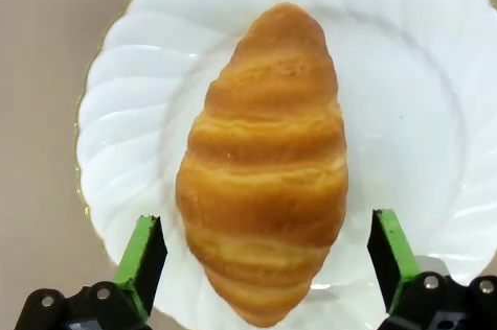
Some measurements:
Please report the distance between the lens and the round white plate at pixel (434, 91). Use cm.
15.1 cm, roughly.
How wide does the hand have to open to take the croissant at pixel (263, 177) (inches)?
Just about 2.5 in.
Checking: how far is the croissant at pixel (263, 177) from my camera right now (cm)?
It's roughly 13.0 cm from the lens.
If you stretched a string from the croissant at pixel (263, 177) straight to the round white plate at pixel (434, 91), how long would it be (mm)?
They're about 85 mm apart.
